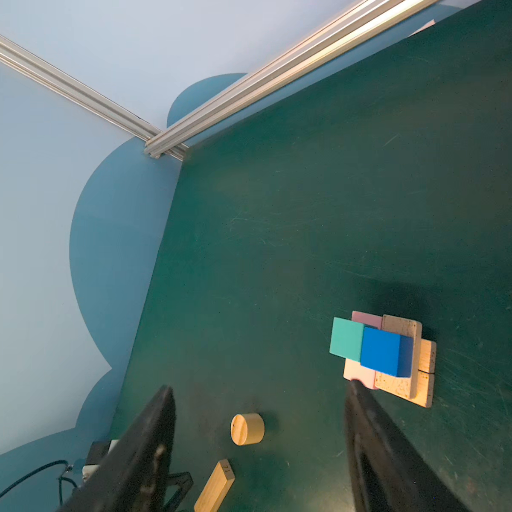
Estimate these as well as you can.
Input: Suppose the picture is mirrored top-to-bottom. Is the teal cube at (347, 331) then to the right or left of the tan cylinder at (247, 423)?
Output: right
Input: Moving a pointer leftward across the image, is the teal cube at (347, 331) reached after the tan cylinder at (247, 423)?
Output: no
